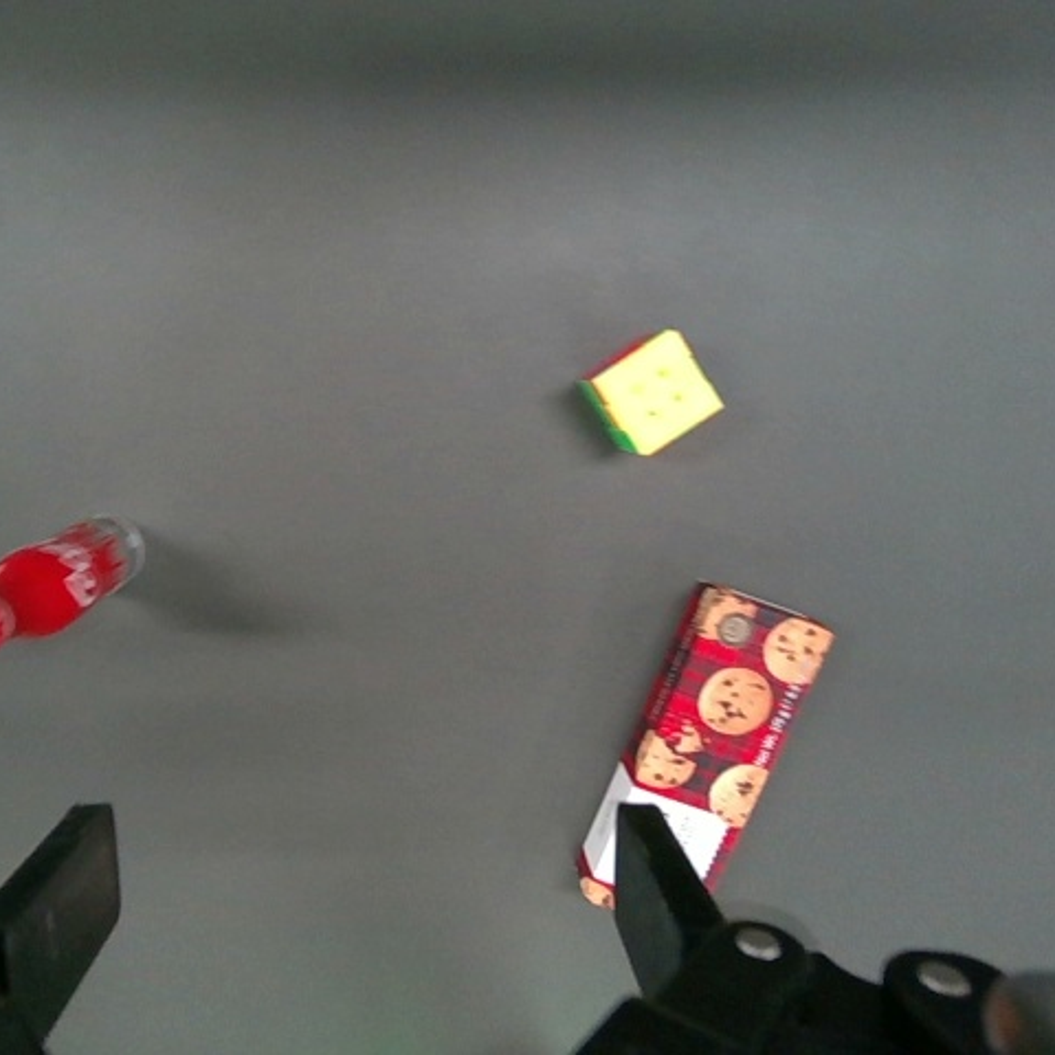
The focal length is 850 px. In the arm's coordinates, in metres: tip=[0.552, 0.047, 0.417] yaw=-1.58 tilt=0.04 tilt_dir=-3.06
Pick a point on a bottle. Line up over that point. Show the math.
Bottle: pixel (51, 581)
Going straight down, the gripper lands at: (396, 498)
Gap right in the picture ≈ -0.188 m
Gap up in the picture ≈ -0.024 m
Picture right, in the arm's axes = (cos(yaw), sin(yaw)) = (cos(-1.58), sin(-1.58)) = (-0.009, -1.000)
Picture up, in the arm's axes = (-sin(yaw), cos(yaw)) = (1.000, -0.009)
Move = gap right * picture right + gap up * picture up = -0.188 * (-0.009, -1.000) + (-0.024) * (1.000, -0.009) = (-0.022, 0.188) m
Goal = tip + move = (0.552, 0.047) + (-0.022, 0.188) = (0.530, 0.235) m
Distance to move = sqrt((-0.022)^2 + 0.188^2) = 0.189 m
Lined up already (within 0.02 m)? 0.189 >= 0.02, so no
